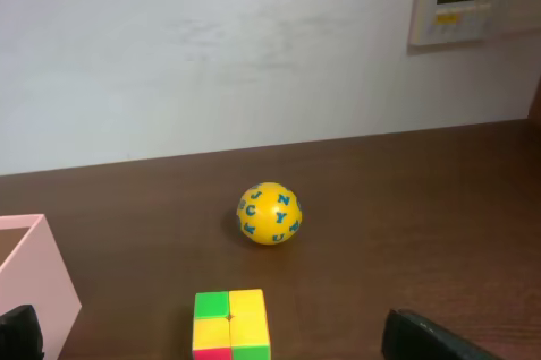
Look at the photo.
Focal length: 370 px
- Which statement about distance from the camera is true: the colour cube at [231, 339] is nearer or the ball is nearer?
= the colour cube is nearer
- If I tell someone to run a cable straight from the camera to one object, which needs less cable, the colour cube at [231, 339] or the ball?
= the colour cube
